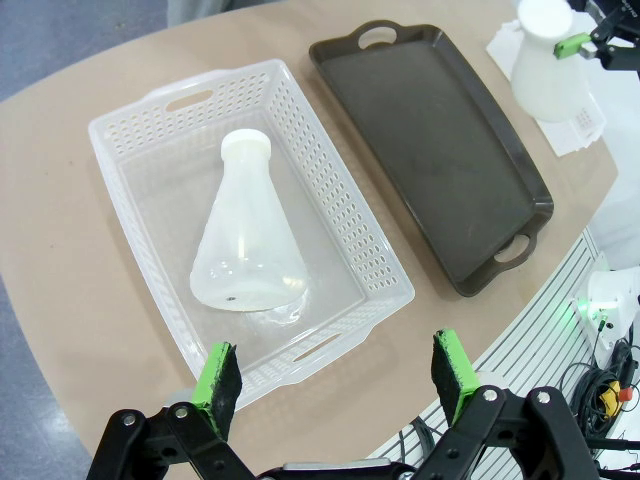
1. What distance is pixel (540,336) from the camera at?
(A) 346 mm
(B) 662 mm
(B) 662 mm
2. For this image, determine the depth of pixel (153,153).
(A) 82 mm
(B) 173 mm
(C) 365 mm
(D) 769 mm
(C) 365 mm
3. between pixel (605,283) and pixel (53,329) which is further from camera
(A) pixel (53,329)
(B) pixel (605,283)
(B) pixel (605,283)
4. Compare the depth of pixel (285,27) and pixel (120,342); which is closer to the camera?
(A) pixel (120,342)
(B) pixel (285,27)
(A) pixel (120,342)
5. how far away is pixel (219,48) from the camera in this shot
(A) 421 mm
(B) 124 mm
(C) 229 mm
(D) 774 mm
(A) 421 mm
